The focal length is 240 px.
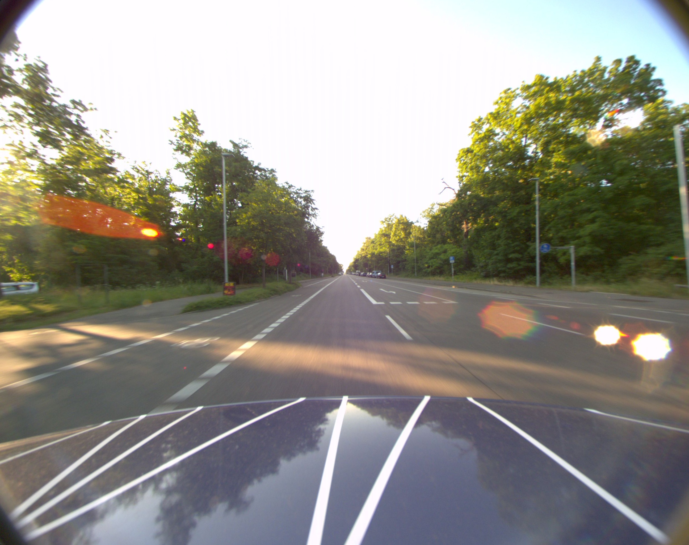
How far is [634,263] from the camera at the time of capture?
1503 centimetres

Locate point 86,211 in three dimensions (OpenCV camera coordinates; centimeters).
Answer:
(-2512, -612, 2343)

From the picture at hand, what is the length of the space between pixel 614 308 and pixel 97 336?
66.1 ft

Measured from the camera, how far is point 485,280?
92.4 feet

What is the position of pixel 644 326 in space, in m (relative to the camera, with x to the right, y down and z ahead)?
(8.67, 1.48, 7.03)

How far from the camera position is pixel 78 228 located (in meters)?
26.1

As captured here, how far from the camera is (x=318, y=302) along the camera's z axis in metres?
14.1

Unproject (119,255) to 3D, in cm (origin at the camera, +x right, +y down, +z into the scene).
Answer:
(-2048, -182, 2187)

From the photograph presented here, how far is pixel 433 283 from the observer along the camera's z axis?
31.2m

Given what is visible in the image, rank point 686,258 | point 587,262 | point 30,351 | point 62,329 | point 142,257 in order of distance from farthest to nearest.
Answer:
1. point 142,257
2. point 587,262
3. point 686,258
4. point 62,329
5. point 30,351

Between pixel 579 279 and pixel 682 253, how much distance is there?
589 centimetres

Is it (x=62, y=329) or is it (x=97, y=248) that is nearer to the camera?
(x=62, y=329)

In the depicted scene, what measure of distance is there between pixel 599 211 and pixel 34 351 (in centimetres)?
2879

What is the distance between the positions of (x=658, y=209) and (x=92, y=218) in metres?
47.0

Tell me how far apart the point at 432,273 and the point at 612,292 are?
3089 centimetres

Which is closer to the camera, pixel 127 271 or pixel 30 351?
pixel 30 351

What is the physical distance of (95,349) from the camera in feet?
20.1

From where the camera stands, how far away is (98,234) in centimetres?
2187

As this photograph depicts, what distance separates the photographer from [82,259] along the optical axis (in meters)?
19.2

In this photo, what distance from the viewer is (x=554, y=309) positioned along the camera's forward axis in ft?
33.5

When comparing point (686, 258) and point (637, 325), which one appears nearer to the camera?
point (637, 325)

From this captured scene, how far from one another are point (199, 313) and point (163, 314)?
183 cm

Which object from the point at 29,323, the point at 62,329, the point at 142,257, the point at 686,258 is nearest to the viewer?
the point at 62,329
